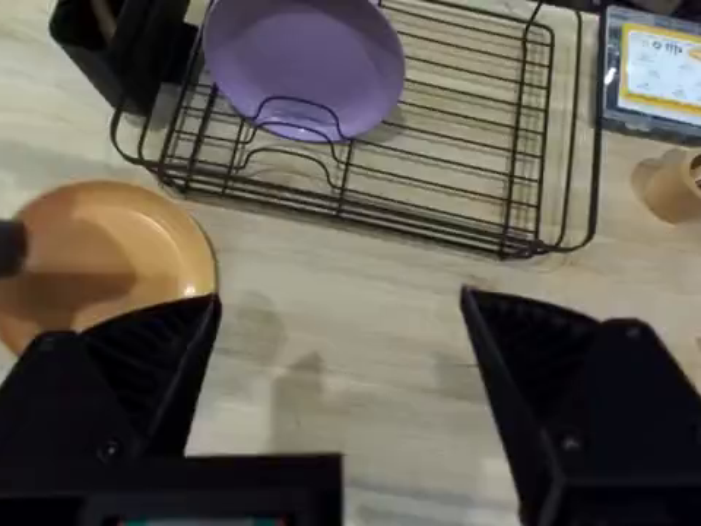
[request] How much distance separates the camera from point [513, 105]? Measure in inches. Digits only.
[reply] 22.6
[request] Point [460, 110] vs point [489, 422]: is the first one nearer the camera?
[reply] no
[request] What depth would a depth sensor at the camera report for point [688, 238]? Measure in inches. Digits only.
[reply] 21.8
